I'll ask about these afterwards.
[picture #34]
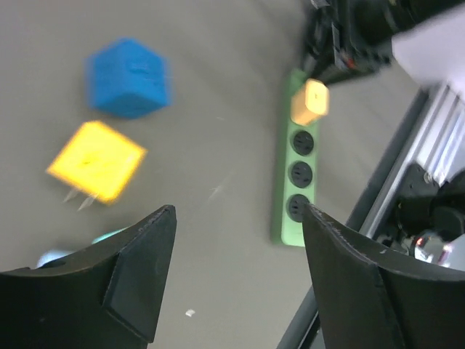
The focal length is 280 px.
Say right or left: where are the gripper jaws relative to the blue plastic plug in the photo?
Right.

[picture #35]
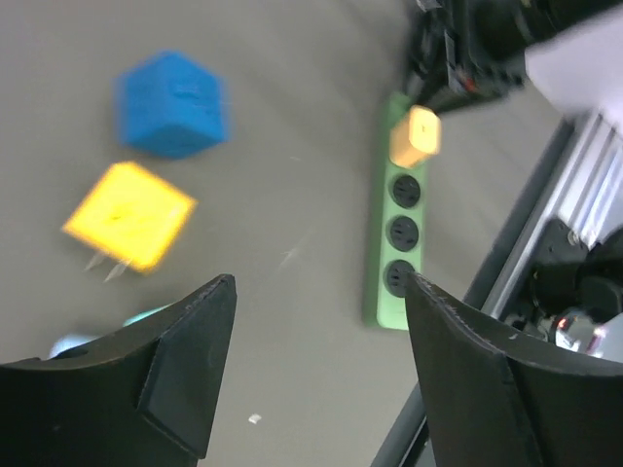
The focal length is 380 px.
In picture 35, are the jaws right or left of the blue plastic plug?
Right.

